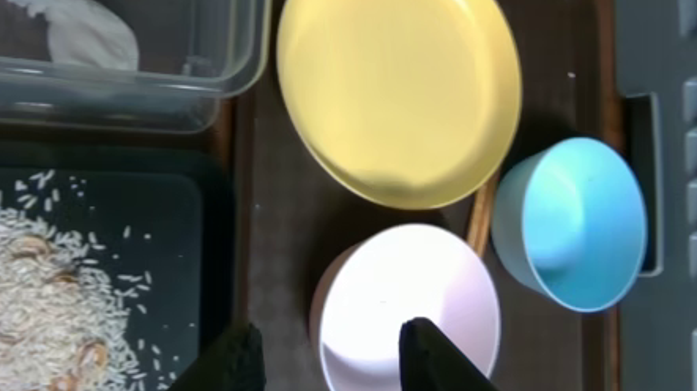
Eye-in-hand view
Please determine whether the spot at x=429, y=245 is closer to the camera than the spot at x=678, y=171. yes
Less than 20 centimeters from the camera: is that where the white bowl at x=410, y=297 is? no
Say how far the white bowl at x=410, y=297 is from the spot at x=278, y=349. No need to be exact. 9 centimeters
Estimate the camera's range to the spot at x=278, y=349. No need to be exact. 31 centimeters
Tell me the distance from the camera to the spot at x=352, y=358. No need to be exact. 33 centimeters
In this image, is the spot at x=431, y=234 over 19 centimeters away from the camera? yes
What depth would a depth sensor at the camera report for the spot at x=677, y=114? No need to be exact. 40 centimeters
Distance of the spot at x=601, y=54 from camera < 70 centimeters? yes
